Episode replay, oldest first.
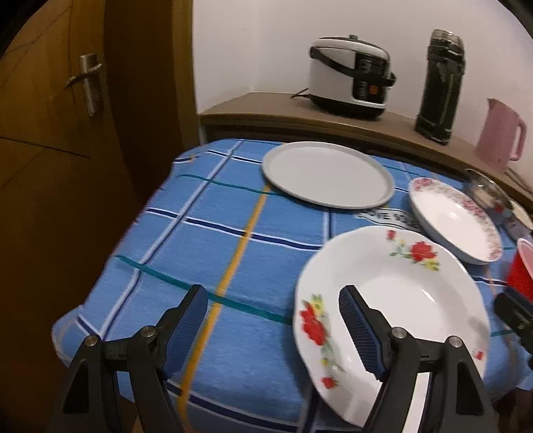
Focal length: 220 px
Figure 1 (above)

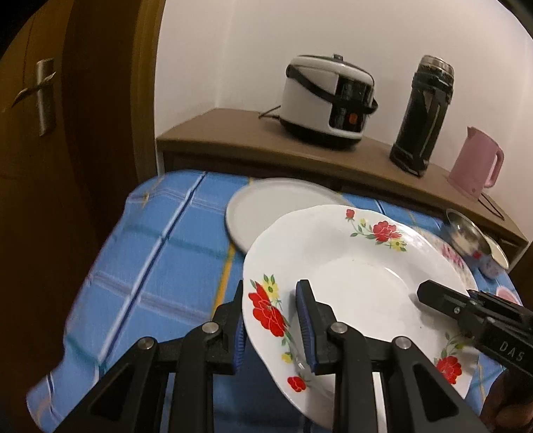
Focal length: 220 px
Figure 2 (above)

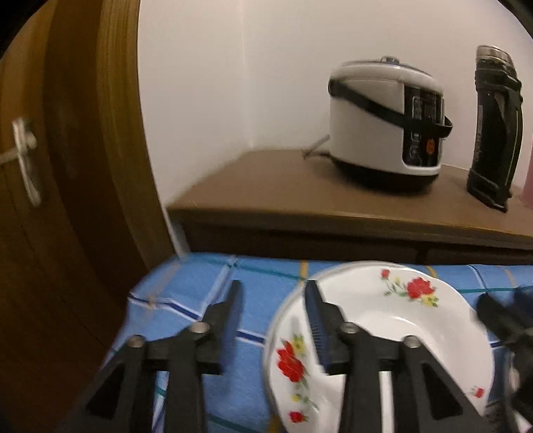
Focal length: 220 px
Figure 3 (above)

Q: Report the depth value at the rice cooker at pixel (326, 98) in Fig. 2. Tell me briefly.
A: About 367 millimeters.
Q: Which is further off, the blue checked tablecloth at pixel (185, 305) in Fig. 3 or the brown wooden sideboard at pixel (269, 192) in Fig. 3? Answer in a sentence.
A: The brown wooden sideboard is further.
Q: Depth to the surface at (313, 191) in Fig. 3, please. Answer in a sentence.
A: That's 306 millimeters.
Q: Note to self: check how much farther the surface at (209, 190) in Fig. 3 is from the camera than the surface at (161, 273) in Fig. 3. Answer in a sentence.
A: The surface at (209, 190) in Fig. 3 sits 93 millimeters further back.
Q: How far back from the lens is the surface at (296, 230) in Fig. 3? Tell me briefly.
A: 267 millimeters from the camera.
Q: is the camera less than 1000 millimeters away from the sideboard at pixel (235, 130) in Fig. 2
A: yep
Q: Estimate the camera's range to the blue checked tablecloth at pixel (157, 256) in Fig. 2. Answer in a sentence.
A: The camera is 205 millimeters from the blue checked tablecloth at pixel (157, 256) in Fig. 2.
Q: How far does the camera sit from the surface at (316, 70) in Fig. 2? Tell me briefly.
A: 348 millimeters.
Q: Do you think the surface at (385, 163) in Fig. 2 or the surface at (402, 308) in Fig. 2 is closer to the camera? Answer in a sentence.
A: That's the surface at (402, 308) in Fig. 2.
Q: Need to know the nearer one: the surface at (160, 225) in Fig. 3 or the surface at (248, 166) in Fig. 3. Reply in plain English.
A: The surface at (160, 225) in Fig. 3, by the look of it.
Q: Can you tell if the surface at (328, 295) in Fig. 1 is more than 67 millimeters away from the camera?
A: yep
